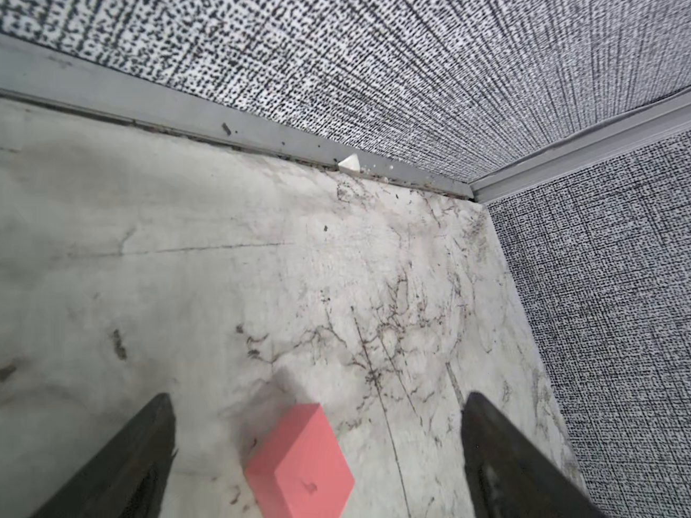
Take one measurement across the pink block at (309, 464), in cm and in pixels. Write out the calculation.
True size ≈ 3.2 cm
Edge pixels: (252, 490), (341, 450)
Size in the image = sqrt((341 - 252)^2 + (490 - 450)^2) = 98 px
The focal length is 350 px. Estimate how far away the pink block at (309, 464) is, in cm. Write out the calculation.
Distance = focal length * true size / size in the image = 350 * 3.2 / 98 = 11.4 cm
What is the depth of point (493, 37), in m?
0.225
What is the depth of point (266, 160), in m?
0.173
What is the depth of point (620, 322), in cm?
46.5
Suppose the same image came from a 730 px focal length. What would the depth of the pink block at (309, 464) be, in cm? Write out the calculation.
Distance = focal length * true size / size in the image = 730 * 3.2 / 98 = 23.8 cm
